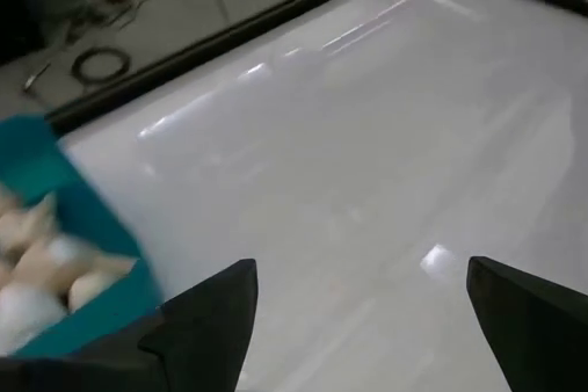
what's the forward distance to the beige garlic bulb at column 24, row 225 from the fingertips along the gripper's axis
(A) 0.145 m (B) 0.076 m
(A) 0.145 m

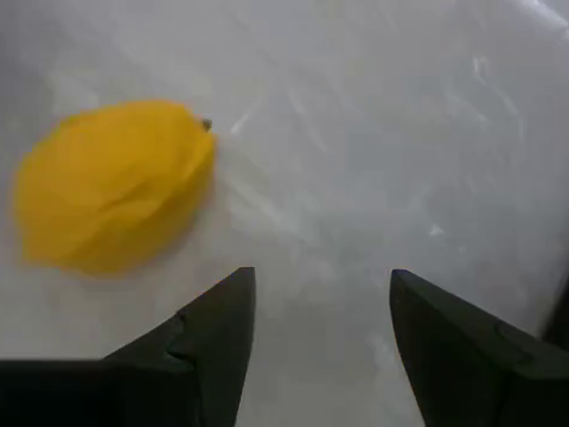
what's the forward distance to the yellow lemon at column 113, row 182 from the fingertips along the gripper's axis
0.015 m.

